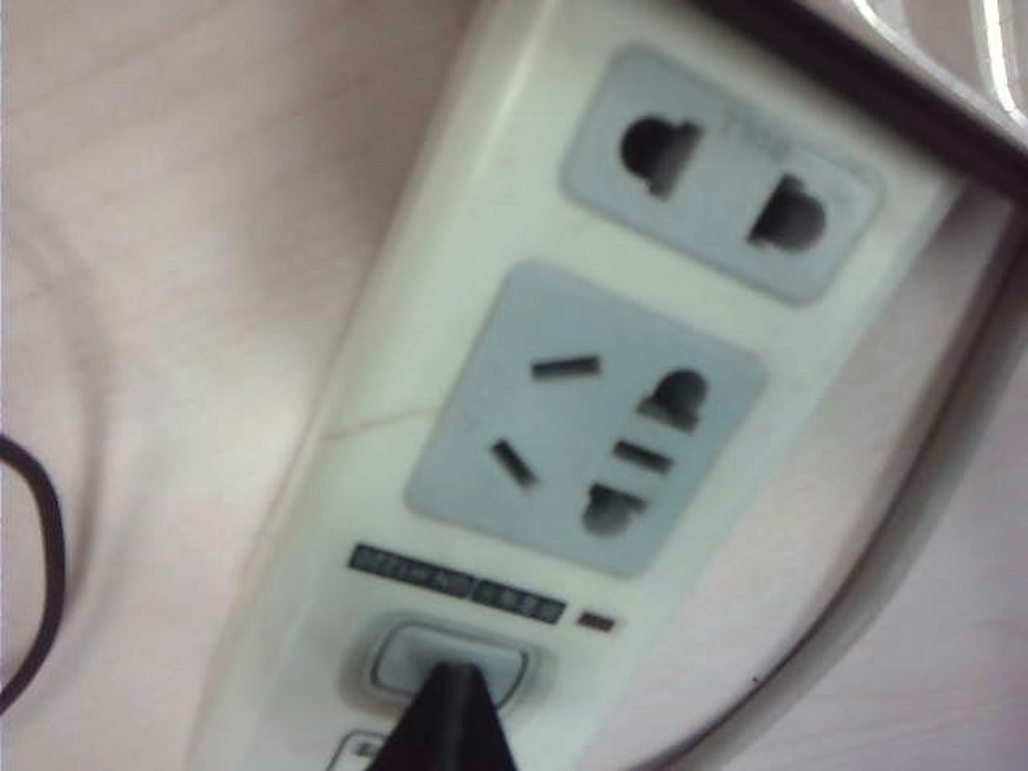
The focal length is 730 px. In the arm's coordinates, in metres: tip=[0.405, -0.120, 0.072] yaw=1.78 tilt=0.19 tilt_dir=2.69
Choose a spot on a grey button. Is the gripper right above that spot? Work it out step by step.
Grey button: pixel (415, 646)
Spot straight below the gripper: (455, 658)
Offset right in the image ≈ -0.006 m
Offset up in the image ≈ 0.002 m
Image right, in the arm's axes = (cos(yaw), sin(yaw)) = (cos(1.78), sin(1.78)) = (-0.208, 0.978)
Image up, in the arm's axes = (-sin(yaw), cos(yaw)) = (-0.978, -0.208)
Move = offset right × image right + offset up × image up = -0.006 × (-0.208, 0.978) + 0.002 × (-0.978, -0.208) = (-0.001, -0.006) m
Goal = tip + move = (0.405, -0.120) + (-0.001, -0.006) = (0.404, -0.126) m
Length of the move = √((-0.001)² + (-0.006)²) = 0.006 m
Lined up (within 0.02 m)? 0.006 < 0.02, so yes
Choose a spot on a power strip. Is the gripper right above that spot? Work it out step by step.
Power strip: pixel (651, 240)
Spot straight below the gripper: (455, 658)
Offset right in the image ≈ 0.021 m
Offset up in the image ≈ 0.057 m
Image right, in the arm's axes = (cos(yaw), sin(yaw)) = (cos(1.78), sin(1.78)) = (-0.208, 0.978)
Image up, in the arm's axes = (-sin(yaw), cos(yaw)) = (-0.978, -0.208)
Move = offset right × image right + offset up × image up = 0.021 × (-0.208, 0.978) + 0.057 × (-0.978, -0.208) = (-0.060, 0.009) m
Goal = tip + move = (0.405, -0.120) + (-0.060, 0.009) = (0.345, -0.111) m
Length of the move = √((-0.060)² + 0.009²) = 0.061 m
Lined up (within 0.02 m)? 0.061 ≥ 0.02, so no
